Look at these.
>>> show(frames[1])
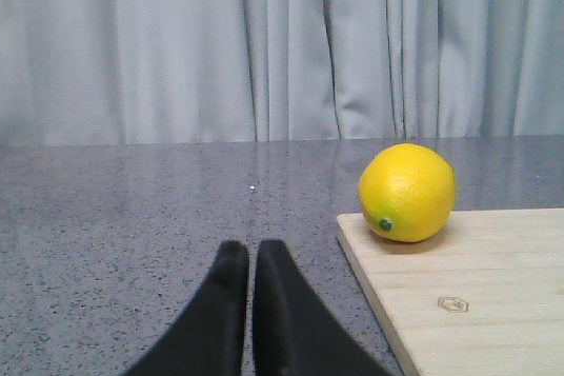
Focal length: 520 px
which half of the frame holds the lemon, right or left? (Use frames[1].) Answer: right
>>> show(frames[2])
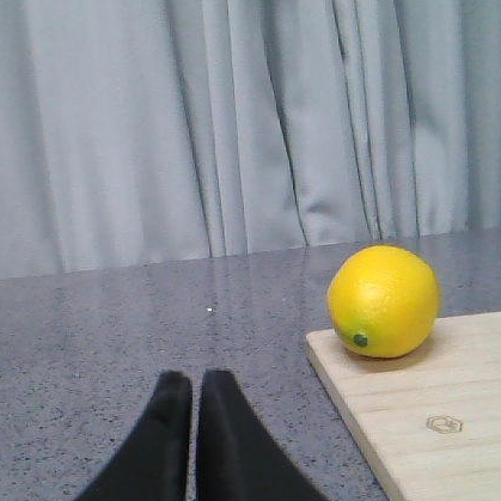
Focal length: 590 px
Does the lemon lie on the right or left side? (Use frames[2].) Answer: right
